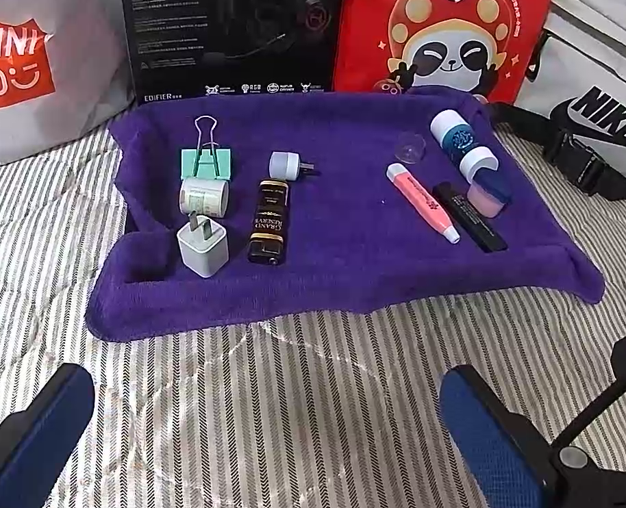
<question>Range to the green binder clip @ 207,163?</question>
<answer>Roughly 0.332 m.</answer>
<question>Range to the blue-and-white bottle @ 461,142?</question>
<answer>Roughly 0.363 m.</answer>
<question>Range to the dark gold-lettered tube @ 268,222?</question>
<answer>Roughly 0.302 m.</answer>
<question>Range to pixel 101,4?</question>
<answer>Roughly 0.296 m.</answer>
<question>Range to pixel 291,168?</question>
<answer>Roughly 0.331 m.</answer>
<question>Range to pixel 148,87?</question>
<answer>Roughly 0.381 m.</answer>
